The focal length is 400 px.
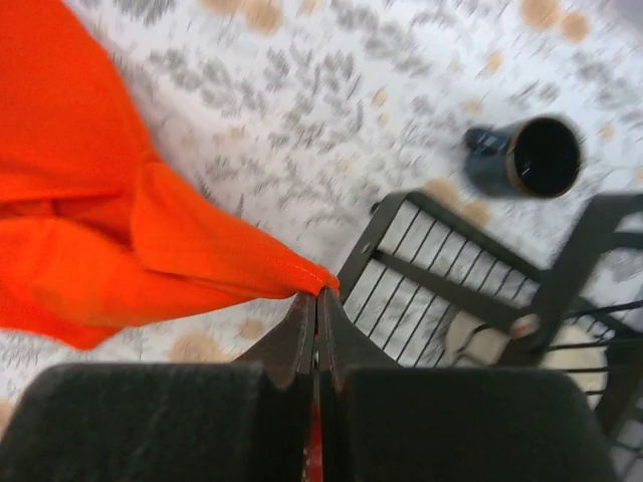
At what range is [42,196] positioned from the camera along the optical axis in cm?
29.1

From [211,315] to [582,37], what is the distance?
436 millimetres

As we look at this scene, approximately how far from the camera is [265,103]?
13.36 inches

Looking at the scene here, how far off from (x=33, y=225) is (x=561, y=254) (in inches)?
13.01

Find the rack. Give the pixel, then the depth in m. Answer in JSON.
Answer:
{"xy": [421, 271], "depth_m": 0.209}

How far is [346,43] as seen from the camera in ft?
1.128

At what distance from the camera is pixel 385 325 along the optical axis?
0.371 m

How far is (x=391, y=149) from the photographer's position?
1.178ft

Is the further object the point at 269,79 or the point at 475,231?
the point at 269,79

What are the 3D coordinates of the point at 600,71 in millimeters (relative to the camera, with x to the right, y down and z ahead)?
(271, -169, 380)

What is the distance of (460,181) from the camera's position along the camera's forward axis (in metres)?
0.371

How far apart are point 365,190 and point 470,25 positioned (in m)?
0.180

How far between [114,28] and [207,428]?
0.378m

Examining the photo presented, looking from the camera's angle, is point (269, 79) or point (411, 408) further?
point (269, 79)

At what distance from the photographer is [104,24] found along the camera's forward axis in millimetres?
315

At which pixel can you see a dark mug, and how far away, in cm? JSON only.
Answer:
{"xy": [527, 157], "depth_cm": 34.5}

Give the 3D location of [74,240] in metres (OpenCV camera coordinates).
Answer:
(-0.180, -0.004, 0.285)

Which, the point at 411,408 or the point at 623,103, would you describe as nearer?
the point at 411,408

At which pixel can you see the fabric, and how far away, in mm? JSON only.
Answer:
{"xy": [121, 230], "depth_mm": 298}

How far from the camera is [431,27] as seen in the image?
1.159 ft
